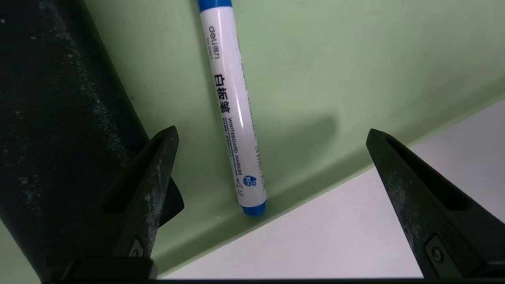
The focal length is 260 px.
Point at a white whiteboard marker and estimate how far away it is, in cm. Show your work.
Location: (236, 118)
Endpoints: (220, 109), (249, 103)
Span in pixels = sqrt((249 - 220)**2 + (109 - 103)**2) = 30 px
Real span ~ 1.4 cm
Distance = focal length * real span / span in pixels = 260 * 1.4 / 30 = 12.1 cm
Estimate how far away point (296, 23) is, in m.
0.131
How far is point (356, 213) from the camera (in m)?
0.169
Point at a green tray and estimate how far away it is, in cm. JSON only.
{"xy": [354, 59], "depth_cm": 13.9}
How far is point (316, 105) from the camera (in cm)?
14.4
